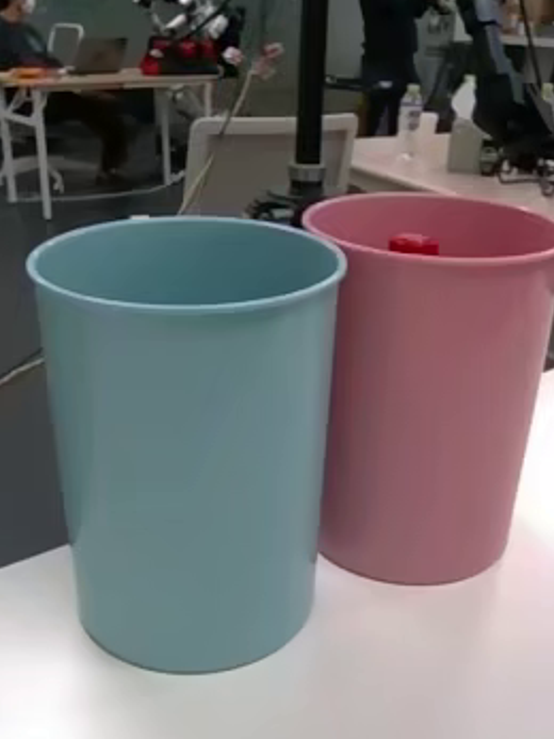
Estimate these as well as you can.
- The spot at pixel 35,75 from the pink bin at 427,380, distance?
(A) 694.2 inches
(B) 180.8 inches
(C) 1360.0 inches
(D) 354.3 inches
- (B)
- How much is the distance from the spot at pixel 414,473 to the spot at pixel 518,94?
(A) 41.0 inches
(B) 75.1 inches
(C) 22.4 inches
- (C)
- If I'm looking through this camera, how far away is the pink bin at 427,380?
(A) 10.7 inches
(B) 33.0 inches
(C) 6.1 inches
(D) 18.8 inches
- (D)
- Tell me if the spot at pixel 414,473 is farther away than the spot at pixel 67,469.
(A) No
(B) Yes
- (B)
